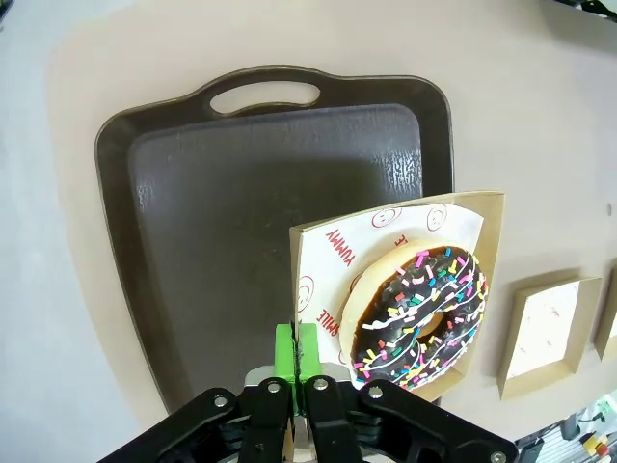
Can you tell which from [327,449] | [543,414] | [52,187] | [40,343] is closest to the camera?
[327,449]

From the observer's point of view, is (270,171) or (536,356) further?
(536,356)

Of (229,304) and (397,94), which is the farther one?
(229,304)

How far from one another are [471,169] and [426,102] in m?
0.082

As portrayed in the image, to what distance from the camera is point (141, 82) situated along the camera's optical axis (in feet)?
0.853

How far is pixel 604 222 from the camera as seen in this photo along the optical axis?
324 mm

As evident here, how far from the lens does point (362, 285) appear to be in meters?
0.158

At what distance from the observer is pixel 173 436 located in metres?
0.078

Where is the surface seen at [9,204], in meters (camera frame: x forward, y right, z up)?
(0.281, -0.315, 0.037)

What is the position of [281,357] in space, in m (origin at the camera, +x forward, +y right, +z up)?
(0.121, -0.008, -0.043)

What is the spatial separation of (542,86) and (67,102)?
0.469 metres

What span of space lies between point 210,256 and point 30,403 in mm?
379

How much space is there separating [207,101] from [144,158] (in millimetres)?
76

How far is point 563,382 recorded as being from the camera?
388 millimetres

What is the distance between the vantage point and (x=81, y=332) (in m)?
0.321

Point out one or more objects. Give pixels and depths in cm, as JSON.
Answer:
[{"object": "donut", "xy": [421, 316], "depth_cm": 16.4}, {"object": "tray", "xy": [232, 213], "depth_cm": 29.5}]

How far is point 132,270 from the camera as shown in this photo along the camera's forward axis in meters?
0.295

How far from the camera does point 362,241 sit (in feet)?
0.515
